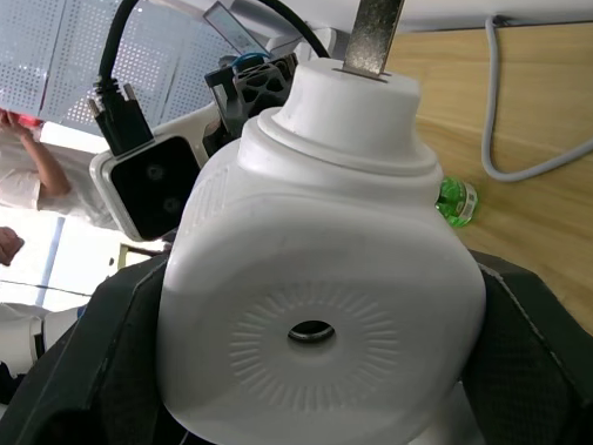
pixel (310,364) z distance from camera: 8.8 centimeters
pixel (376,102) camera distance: 7.4 centimeters
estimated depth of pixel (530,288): 7.8 centimeters
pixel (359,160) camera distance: 7.6 centimeters
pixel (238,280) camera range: 7.3 centimeters
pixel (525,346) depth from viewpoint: 7.0 centimeters
